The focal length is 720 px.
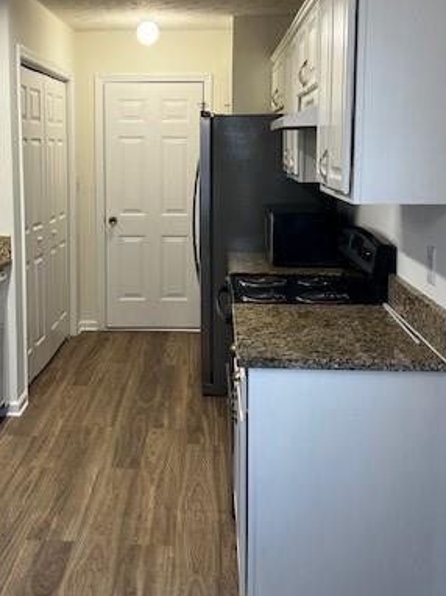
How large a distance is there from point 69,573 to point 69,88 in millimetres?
3627

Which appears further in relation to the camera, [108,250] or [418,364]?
[108,250]

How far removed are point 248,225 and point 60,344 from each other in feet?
6.06

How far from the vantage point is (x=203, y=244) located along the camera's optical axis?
13.6 feet

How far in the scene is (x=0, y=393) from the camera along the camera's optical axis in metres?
3.78

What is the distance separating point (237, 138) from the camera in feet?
13.4

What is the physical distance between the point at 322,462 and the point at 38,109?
119 inches

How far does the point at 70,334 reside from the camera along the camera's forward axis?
218 inches

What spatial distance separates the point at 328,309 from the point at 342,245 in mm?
771

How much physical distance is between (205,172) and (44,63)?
123 cm

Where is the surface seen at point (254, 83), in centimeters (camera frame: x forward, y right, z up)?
(474, 21, 143)

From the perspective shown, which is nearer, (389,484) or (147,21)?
(389,484)

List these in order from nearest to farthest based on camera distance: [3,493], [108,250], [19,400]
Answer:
[3,493], [19,400], [108,250]

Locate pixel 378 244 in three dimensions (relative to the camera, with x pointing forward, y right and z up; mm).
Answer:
(2791, 587, 208)

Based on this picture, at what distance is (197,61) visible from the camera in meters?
5.33

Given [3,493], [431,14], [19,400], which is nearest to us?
[431,14]

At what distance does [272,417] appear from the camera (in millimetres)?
2132

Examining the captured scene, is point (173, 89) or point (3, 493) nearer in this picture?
point (3, 493)

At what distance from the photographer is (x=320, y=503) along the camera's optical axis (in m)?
2.18

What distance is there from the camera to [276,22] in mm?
4650

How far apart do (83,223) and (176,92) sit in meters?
1.26

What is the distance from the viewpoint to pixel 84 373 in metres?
4.70

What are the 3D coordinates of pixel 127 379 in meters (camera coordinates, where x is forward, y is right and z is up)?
(4.60, -0.61, -0.52)
